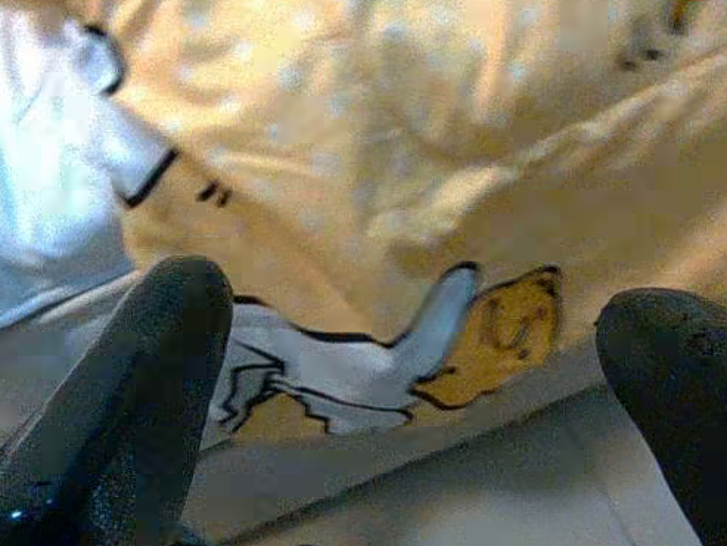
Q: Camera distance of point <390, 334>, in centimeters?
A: 35.2 centimeters
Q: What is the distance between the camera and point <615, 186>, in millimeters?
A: 365 millimeters
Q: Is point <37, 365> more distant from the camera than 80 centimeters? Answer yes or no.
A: No
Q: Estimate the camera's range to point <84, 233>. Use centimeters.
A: 34.1 centimeters
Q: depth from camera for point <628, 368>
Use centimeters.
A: 9.5 centimeters
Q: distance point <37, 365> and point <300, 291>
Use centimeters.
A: 18.7 centimeters
